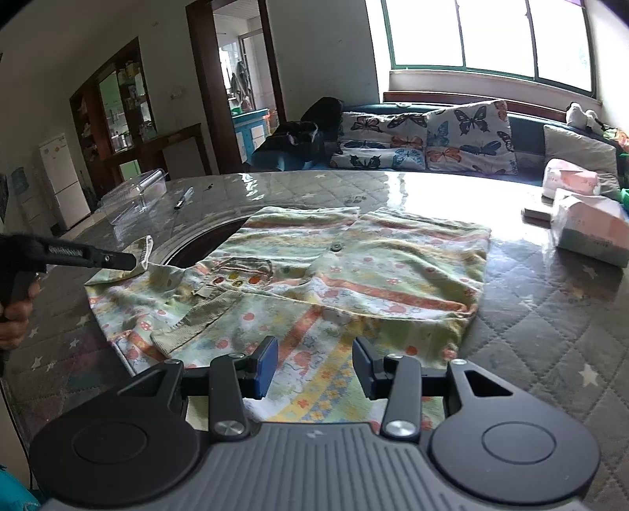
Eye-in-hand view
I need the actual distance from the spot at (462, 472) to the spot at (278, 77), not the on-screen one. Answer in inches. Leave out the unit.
97.6
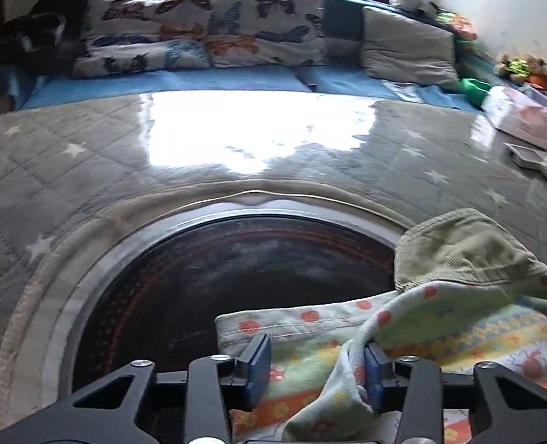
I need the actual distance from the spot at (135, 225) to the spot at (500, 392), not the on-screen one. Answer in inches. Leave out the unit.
8.6
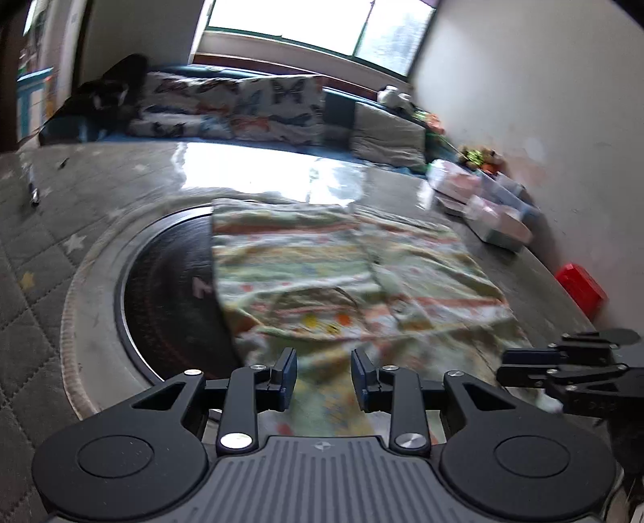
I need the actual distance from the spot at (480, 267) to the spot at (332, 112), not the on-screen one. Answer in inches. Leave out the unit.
70.2
